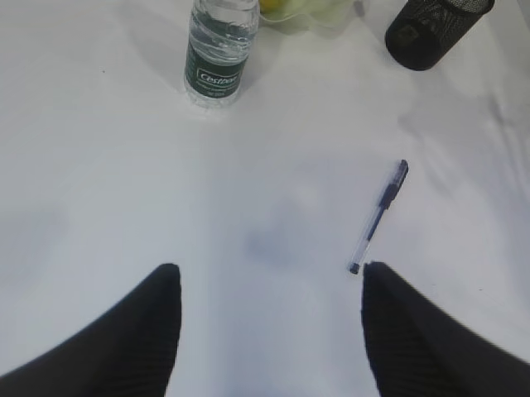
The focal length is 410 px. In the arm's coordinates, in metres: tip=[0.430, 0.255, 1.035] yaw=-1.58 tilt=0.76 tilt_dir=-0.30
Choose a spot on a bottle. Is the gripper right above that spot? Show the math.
Bottle: pixel (224, 25)
Where the gripper would land: (189, 321)
Offset right in the image ≈ 0.001 m
Offset up in the image ≈ 0.227 m
Image right, in the arm's axes = (cos(yaw), sin(yaw)) = (cos(-1.58), sin(-1.58)) = (-0.009, -1.000)
Image up, in the arm's axes = (-sin(yaw), cos(yaw)) = (1.000, -0.009)
Move = offset right × image right + offset up × image up = 0.001 × (-0.009, -1.000) + 0.227 × (1.000, -0.009) = (0.227, -0.003) m
Target = tip + move = (0.430, 0.255) + (0.227, -0.003) = (0.657, 0.252) m
Distance to move = √(0.227² + (-0.003)²) = 0.227 m
Lined up (within 0.02 m)? 0.227 ≥ 0.02, so no
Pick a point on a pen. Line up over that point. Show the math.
Pen: pixel (391, 192)
Where the gripper would land: (189, 321)
Offset right in the image ≈ 0.208 m
Offset up in the image ≈ 0.138 m
Image right, in the arm's axes = (cos(yaw), sin(yaw)) = (cos(-1.58), sin(-1.58)) = (-0.009, -1.000)
Image up, in the arm's axes = (-sin(yaw), cos(yaw)) = (1.000, -0.009)
Move = offset right × image right + offset up × image up = 0.208 × (-0.009, -1.000) + 0.138 × (1.000, -0.009) = (0.136, -0.209) m
Target = tip + move = (0.430, 0.255) + (0.136, -0.209) = (0.566, 0.046) m
Distance to move = √(0.136² + (-0.209)²) = 0.249 m
Lined up before the move (within 0.02 m)? 0.249 ≥ 0.02, so no
